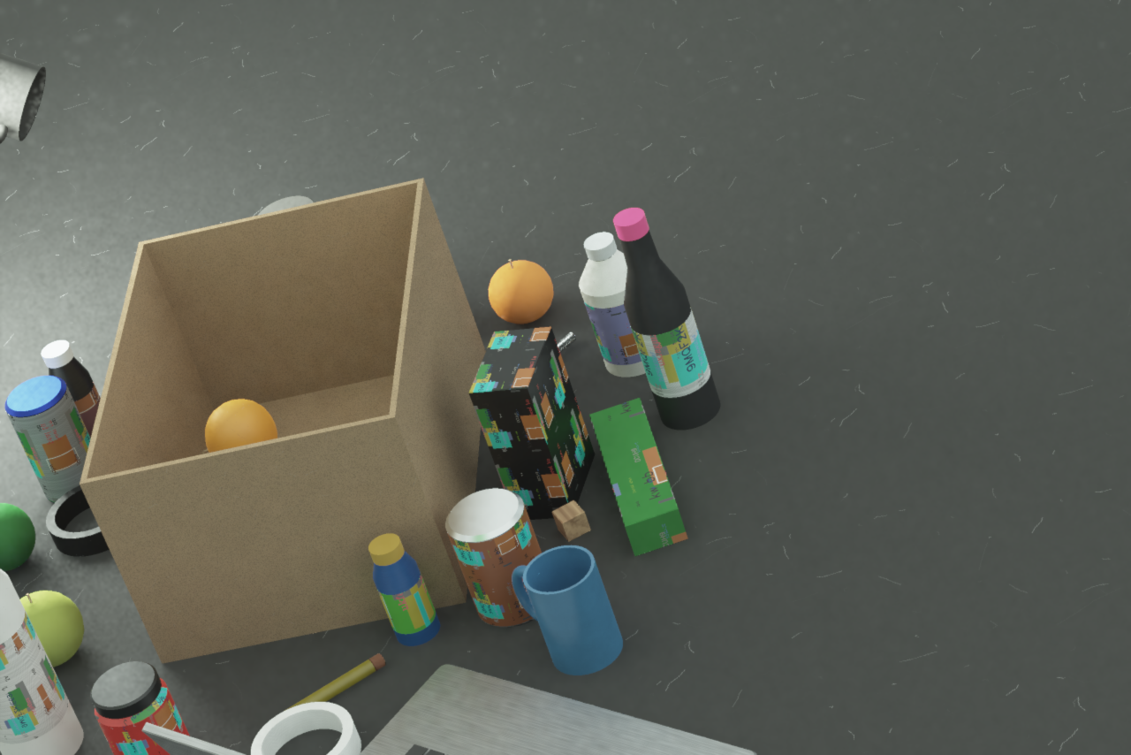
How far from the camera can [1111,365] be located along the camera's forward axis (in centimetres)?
304.8

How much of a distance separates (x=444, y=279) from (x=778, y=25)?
69.2 centimetres

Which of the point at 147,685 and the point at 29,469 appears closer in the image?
the point at 147,685

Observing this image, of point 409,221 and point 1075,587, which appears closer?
point 1075,587

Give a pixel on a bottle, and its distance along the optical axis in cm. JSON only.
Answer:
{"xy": [664, 330], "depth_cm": 308.5}

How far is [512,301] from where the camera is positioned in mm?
3342

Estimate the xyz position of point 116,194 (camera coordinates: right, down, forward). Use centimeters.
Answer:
(-52.9, -21.6, 384.7)

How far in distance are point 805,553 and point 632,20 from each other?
1.07 m

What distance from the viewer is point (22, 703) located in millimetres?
2954

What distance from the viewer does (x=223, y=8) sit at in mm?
4163

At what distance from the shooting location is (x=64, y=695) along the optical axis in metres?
3.00

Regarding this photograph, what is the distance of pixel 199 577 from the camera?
9.913 ft

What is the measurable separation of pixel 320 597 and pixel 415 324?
0.27 metres

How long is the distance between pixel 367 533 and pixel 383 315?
0.40 metres

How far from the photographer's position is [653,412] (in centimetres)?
319.1

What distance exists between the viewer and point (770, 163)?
349.9 cm

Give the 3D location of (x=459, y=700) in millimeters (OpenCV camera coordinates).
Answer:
(-94, 286, 2898)

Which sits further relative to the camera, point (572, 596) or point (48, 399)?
point (48, 399)
